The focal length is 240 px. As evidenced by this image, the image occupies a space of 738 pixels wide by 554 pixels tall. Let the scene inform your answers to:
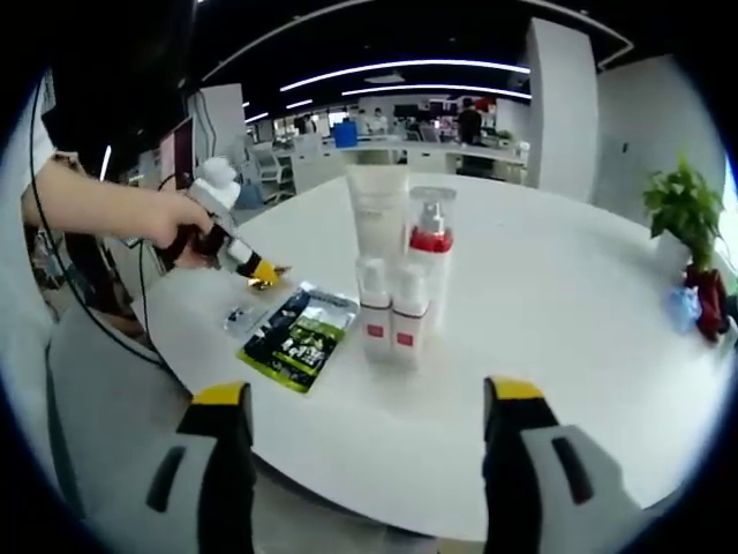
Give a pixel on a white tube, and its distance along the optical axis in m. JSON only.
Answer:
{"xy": [378, 211], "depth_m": 0.213}

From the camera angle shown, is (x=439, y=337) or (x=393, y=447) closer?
(x=393, y=447)

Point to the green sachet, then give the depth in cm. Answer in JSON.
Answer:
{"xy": [296, 334], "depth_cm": 28.7}

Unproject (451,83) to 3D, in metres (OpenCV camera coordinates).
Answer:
(1.931, -4.387, 3.986)

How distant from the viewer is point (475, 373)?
222mm

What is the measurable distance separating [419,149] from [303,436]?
2.448 meters

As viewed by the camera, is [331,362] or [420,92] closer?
[331,362]

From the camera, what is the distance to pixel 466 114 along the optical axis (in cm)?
313.4

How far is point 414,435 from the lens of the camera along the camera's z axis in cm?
17.7

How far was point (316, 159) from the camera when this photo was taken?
8.655ft

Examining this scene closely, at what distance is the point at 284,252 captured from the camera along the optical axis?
483mm

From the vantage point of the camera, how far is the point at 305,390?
223mm

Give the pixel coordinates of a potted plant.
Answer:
(683,208)

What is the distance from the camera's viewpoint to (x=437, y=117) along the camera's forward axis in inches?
154.95

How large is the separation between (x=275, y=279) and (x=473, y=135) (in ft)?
13.427

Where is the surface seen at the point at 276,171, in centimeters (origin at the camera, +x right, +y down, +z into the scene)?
(-129.3, -148.0, 304.9)

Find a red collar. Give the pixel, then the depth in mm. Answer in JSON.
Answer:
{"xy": [430, 239], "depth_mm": 200}

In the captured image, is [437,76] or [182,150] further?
[437,76]

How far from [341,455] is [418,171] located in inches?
95.40

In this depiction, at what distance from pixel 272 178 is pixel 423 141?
7.807ft

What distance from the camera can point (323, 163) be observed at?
262.7 centimetres
